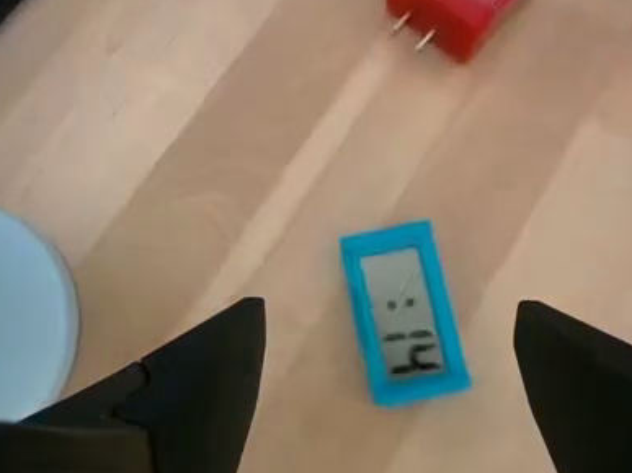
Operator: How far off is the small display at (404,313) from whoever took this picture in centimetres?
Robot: 19.3 cm
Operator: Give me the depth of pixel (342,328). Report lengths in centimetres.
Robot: 20.0 cm
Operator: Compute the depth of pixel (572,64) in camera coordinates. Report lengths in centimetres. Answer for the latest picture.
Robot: 22.5 cm
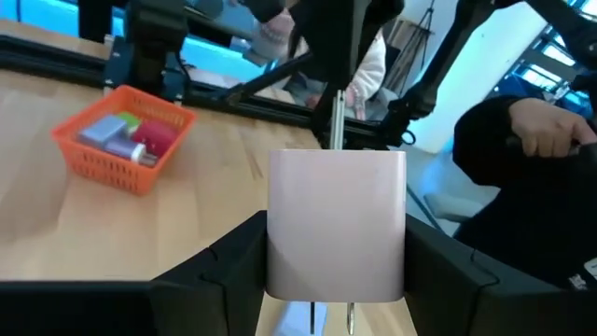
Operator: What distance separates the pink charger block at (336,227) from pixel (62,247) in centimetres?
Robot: 31.8 cm
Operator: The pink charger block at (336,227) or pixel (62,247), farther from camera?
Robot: Pixel (62,247)
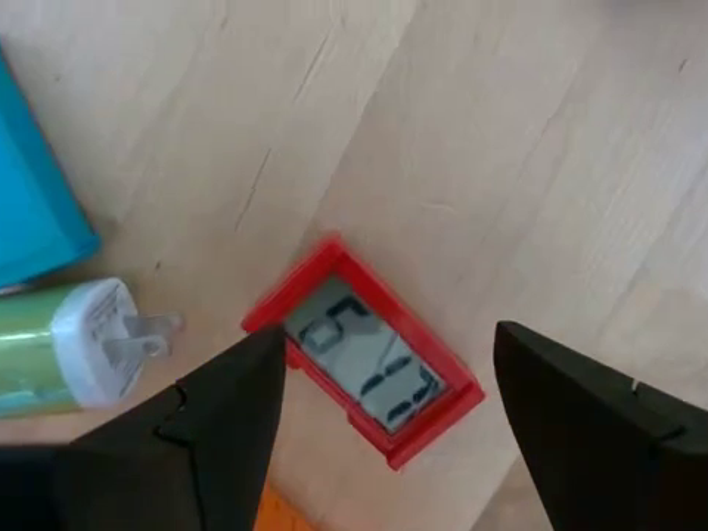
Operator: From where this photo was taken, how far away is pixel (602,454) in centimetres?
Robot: 6.8 cm
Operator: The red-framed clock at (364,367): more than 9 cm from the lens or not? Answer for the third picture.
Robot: Yes
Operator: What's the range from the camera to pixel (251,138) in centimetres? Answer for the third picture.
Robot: 13.0 cm
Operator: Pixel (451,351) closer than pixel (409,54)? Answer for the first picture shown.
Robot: Yes
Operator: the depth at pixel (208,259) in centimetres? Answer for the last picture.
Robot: 13.7 cm
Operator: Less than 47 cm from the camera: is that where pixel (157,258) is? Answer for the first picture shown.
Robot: Yes
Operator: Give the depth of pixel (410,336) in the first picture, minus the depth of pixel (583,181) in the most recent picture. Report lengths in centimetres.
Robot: 5.4 cm
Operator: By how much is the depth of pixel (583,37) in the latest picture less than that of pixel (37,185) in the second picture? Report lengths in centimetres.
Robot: 19.8 cm
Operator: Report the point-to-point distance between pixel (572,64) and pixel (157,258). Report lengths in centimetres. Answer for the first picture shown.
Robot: 19.4 cm
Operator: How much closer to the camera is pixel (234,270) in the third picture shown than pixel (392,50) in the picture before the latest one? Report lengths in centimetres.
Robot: 352.2 cm
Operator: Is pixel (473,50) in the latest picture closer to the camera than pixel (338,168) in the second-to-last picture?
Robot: No
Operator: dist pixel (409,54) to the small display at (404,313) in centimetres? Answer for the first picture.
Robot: 11.4 cm
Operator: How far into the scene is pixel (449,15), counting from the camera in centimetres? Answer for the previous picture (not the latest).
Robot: 339.0 cm
